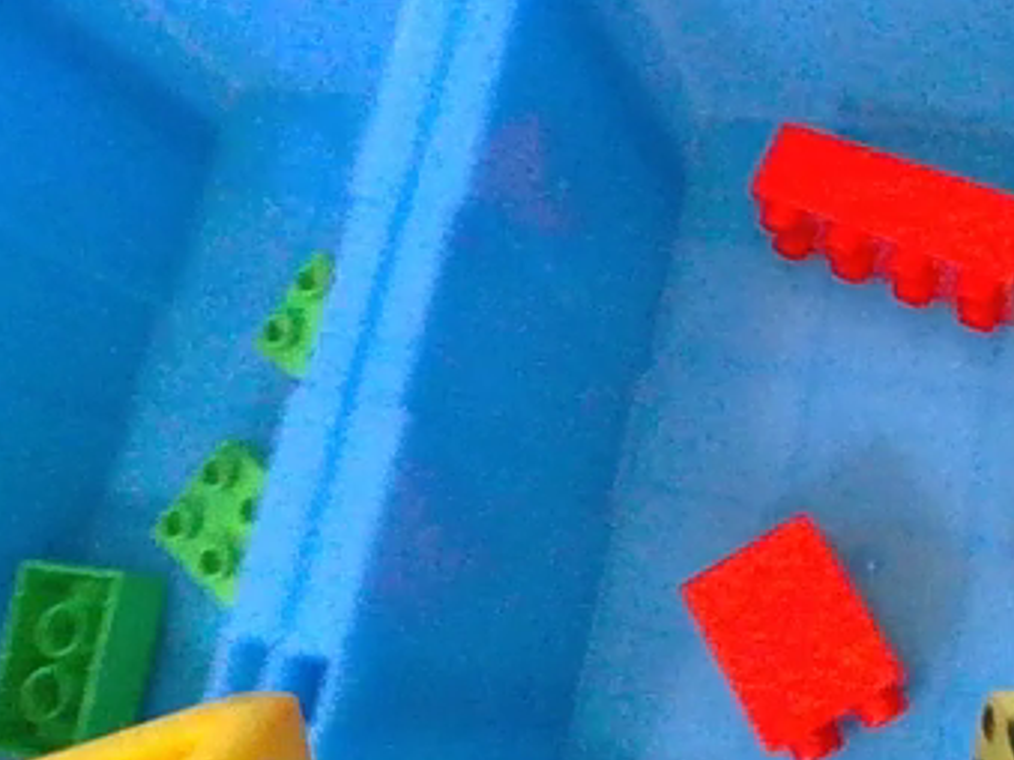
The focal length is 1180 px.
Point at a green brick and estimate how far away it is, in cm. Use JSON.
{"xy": [204, 531], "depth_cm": 30.1}
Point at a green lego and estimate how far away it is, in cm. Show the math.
Location: (79, 629)
Opposite edges: (1, 647), (144, 681)
Size in the image = √((144 − 1)² + (681 − 647)²) = 147 px
True size ≈ 3.9 cm
Depth = focal length × true size ÷ size in the image = 1180 × 3.9 ÷ 147 = 31.3 cm
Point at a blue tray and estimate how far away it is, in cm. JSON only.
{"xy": [477, 46], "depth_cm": 21.2}
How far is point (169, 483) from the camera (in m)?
0.33
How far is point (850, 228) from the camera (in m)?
0.26
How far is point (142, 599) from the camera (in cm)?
30.8
